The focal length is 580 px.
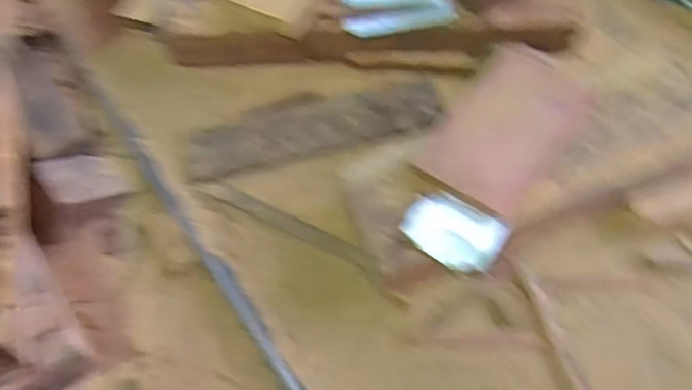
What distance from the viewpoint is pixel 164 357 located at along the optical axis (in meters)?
1.332

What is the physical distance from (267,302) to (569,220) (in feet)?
2.517

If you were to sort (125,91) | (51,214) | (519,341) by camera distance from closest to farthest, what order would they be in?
(519,341) → (51,214) → (125,91)

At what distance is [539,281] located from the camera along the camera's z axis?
4.480 feet

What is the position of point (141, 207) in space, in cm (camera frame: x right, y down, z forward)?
(-54.1, 3.4, 152.2)

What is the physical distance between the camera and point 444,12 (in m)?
1.587

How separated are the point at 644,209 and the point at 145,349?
123.9cm

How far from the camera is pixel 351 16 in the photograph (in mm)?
1625

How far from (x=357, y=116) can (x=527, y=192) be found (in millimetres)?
559

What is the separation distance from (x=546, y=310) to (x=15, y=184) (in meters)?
1.277

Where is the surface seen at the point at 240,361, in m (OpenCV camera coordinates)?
(-0.248, 0.391, 1.348)

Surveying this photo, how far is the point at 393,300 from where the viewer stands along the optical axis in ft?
4.618

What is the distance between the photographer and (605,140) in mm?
1389

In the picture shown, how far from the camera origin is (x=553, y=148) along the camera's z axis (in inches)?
52.72

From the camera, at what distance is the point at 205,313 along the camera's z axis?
1372mm

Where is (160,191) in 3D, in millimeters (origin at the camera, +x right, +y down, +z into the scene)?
(-502, -10, 1560)

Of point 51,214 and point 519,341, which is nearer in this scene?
point 519,341

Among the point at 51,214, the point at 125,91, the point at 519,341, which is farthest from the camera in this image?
the point at 125,91

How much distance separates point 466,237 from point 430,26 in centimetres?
66.3

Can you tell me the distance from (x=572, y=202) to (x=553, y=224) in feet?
0.229

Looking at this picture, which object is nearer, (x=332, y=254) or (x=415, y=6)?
(x=332, y=254)

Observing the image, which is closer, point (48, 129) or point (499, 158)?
point (499, 158)

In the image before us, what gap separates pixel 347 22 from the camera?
1.625 m
